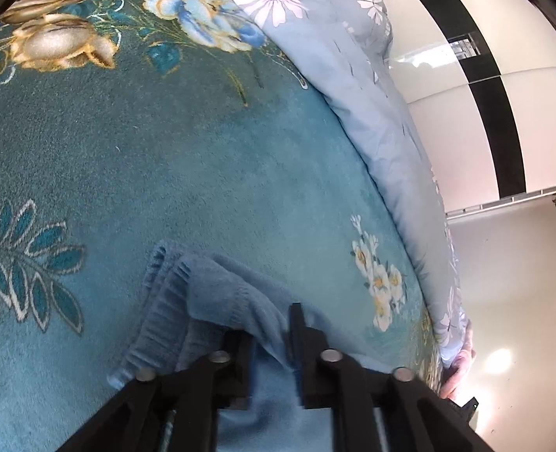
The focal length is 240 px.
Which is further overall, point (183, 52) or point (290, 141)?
point (290, 141)

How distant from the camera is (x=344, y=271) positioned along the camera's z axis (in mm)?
277

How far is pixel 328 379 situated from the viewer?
6.6 centimetres

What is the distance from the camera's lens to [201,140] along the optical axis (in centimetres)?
17.2

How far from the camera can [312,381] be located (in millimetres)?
64

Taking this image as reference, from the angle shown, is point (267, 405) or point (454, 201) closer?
point (267, 405)

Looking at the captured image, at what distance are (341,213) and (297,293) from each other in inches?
5.48

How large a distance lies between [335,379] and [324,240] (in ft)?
0.660

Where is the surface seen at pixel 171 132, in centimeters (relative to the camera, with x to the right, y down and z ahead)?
(-7.6, -7.0, 15.4)

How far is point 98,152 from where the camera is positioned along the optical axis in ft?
0.365

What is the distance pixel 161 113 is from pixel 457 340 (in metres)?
1.092

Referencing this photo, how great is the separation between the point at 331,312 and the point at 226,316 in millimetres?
170

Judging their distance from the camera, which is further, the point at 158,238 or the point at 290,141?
the point at 290,141

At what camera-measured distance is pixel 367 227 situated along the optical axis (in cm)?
35.6

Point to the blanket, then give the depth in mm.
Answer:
(194, 167), 162 mm

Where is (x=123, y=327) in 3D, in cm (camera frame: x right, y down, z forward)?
(-8.2, 5.2, 9.9)

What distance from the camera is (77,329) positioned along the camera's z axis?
0.262 feet

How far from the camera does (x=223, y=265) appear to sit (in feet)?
0.509
